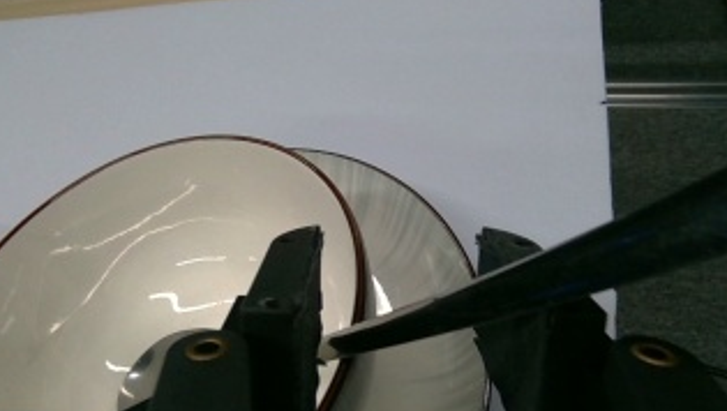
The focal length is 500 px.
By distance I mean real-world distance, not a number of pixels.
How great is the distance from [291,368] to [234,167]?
0.09 meters

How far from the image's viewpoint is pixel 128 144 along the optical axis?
11.14 inches

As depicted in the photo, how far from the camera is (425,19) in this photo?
0.31 m

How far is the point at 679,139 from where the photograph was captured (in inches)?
42.37

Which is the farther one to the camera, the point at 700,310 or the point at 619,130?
the point at 619,130

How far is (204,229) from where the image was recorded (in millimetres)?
159

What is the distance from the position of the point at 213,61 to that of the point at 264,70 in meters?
0.04

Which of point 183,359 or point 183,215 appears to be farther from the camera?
point 183,215

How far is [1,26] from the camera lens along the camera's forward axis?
0.43 meters

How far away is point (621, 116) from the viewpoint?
3.771 ft

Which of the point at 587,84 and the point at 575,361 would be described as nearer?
the point at 575,361

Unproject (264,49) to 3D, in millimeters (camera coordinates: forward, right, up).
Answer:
(319, -63, 98)

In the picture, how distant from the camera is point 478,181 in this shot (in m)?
0.22

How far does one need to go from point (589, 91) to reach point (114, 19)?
35.0cm

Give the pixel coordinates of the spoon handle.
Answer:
(405, 322)

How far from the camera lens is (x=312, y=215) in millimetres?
140

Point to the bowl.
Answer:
[125, 299]

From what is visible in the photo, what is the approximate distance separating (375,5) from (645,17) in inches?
51.47

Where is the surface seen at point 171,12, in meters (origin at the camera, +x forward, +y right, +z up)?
(0.379, -0.144, 0.145)
